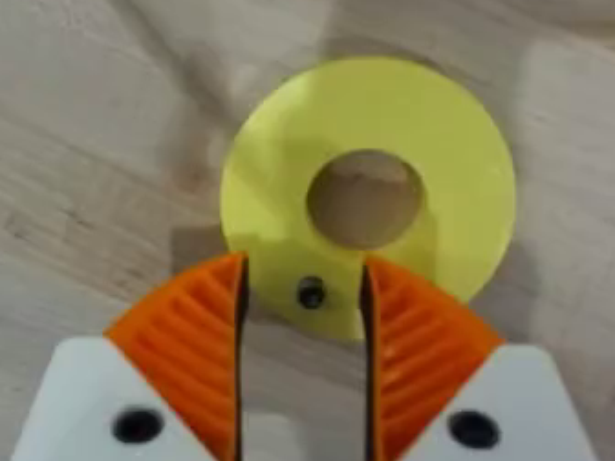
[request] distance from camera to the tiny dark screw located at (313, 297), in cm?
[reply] 21.3
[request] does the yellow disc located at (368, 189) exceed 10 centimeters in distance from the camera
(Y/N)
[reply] Y.
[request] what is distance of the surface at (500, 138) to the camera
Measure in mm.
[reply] 198
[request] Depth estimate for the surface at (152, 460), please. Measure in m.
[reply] 0.134
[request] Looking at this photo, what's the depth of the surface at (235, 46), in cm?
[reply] 20.6
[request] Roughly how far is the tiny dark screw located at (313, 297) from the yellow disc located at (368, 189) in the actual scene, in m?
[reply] 0.039
